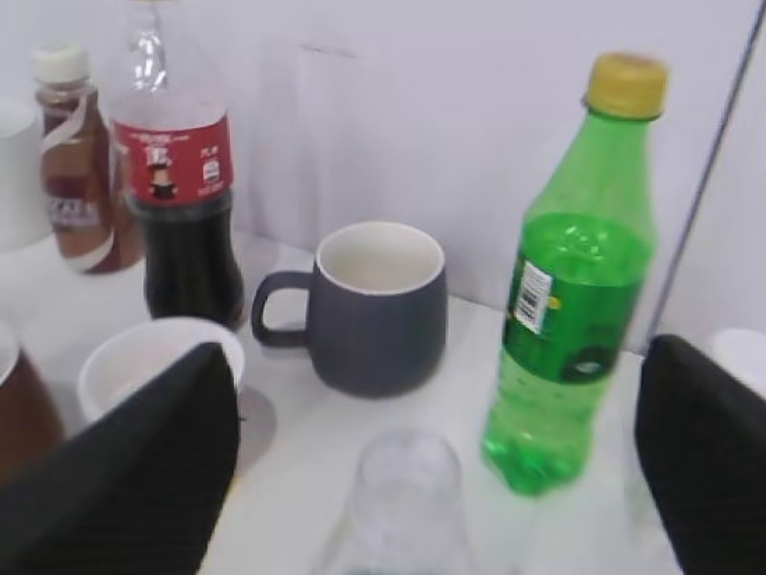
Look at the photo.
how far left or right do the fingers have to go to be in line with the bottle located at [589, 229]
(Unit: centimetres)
6.5 to the right
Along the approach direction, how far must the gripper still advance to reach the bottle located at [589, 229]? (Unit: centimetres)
16.3
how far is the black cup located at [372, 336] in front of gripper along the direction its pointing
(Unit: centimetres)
23.5
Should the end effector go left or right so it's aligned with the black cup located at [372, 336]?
left
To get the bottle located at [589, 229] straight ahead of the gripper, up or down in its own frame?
down
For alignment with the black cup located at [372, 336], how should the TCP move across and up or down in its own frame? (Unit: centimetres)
3.6 to the left and 13.1 down
